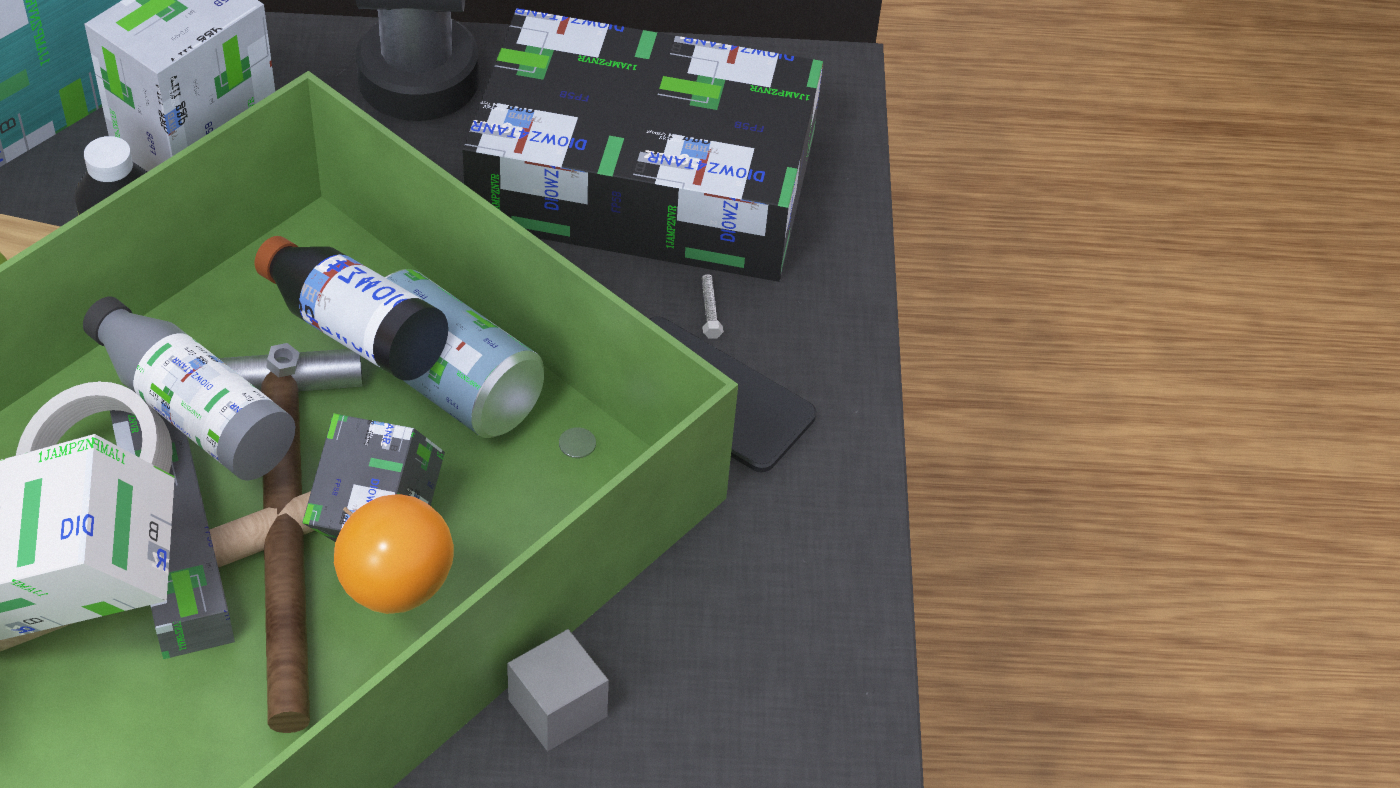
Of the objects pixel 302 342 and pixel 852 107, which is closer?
pixel 302 342

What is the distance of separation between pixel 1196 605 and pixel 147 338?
117.3 cm

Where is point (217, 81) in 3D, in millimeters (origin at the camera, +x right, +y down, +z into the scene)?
(-330, -214, 1491)

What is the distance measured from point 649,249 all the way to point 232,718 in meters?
0.464

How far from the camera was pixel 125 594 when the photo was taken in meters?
1.238

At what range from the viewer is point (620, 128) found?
61.20 inches

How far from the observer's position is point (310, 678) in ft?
4.406

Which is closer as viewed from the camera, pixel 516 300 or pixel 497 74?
pixel 516 300

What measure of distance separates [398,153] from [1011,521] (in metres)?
0.942

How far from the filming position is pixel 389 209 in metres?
1.538

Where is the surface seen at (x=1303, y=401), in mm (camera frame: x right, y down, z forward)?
(645, 8, 2331)

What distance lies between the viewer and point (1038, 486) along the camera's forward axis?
224.0cm

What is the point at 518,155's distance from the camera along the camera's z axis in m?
1.532

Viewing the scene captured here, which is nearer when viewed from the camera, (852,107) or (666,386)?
(666,386)

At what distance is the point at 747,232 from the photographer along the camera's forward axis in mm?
1542

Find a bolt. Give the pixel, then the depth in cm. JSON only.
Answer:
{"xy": [710, 309], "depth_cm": 154.2}

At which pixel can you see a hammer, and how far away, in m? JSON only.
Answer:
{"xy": [289, 532], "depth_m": 1.381}

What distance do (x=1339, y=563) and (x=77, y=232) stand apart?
1337 millimetres

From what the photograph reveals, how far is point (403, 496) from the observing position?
4.227ft
